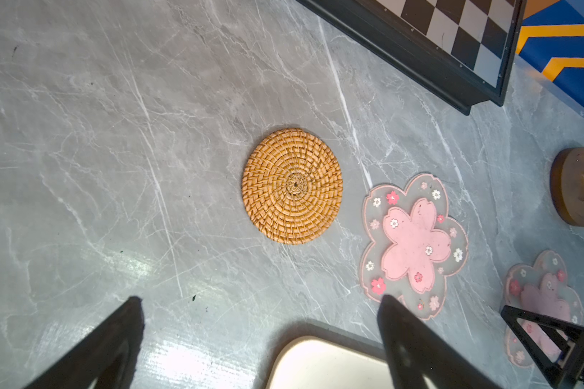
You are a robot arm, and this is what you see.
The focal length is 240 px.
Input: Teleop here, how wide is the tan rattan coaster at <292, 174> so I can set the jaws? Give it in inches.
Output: ~4 inches.
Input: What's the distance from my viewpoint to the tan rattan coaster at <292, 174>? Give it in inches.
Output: ~10 inches.
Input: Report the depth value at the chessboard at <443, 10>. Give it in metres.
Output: ~0.26 metres.
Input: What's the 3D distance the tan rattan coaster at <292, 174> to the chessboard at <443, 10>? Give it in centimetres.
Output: ~24 centimetres.
